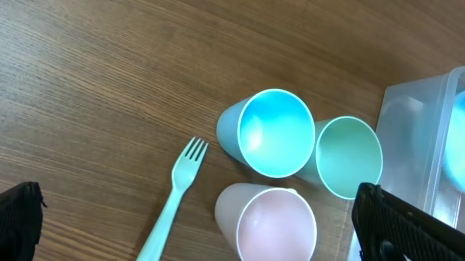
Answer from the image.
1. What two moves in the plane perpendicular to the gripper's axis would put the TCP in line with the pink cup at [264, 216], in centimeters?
In the gripper frame, pointing the fingers straight at the pink cup at [264, 216] calls for a shift of 6 cm to the right and 16 cm down.
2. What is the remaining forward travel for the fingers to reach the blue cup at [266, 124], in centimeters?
23 cm.
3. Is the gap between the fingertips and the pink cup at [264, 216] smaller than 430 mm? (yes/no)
yes
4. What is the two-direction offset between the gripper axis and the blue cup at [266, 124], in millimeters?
To center the blue cup at [266, 124] on the tool axis, the gripper moves 72 mm to the right and 122 mm down.
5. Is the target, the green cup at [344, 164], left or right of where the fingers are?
Right, that's it.
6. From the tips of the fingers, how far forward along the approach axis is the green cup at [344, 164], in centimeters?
That'd be 19 cm.
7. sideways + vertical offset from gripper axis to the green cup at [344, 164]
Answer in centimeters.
It's 15 cm to the right and 15 cm down in the gripper's frame.
